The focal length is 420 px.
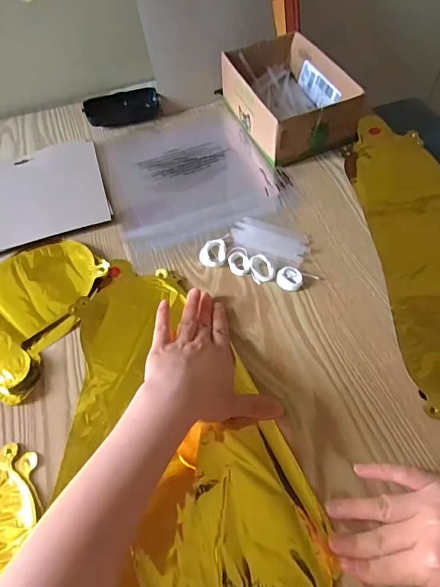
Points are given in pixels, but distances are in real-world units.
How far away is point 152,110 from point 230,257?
1.092 feet

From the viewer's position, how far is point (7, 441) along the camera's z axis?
14.99 inches

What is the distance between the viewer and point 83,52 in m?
0.620

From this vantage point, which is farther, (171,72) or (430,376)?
(171,72)

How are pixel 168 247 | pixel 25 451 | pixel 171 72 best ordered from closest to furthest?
pixel 25 451 → pixel 168 247 → pixel 171 72

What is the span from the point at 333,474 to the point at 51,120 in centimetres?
63.2

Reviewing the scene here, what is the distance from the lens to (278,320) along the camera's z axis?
432 mm

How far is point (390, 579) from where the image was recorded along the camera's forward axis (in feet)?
0.929

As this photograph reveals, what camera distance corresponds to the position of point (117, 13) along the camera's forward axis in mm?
584

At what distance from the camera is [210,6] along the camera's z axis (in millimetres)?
608

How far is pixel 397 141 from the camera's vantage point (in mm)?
569

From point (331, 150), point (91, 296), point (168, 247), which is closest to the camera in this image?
point (91, 296)

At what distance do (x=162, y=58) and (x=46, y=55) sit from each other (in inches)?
6.78

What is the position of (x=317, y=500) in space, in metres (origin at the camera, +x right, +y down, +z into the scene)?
(0.077, 0.165, 0.332)

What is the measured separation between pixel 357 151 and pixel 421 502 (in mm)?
447

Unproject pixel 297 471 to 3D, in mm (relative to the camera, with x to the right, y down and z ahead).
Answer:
(63, 147, 343)

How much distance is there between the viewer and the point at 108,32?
1.973ft

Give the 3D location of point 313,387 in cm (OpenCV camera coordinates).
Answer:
(8.6, 8.8, 38.8)

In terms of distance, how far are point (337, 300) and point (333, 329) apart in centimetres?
3.5

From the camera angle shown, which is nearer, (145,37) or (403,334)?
(403,334)

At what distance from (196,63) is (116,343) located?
0.461 m

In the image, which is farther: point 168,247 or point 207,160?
point 207,160

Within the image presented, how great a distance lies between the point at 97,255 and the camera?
0.489 meters
